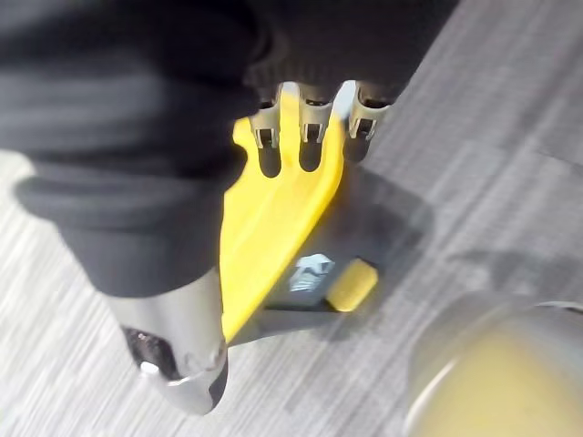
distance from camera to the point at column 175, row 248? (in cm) Approximately 6.3cm.
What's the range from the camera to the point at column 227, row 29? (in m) Approximately 0.049m.
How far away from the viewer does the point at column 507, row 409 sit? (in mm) Approximately 164mm.
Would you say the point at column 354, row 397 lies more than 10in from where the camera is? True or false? True.
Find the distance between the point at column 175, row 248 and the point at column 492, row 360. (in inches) Approximately 9.3in.
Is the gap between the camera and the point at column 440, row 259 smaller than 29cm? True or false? False.
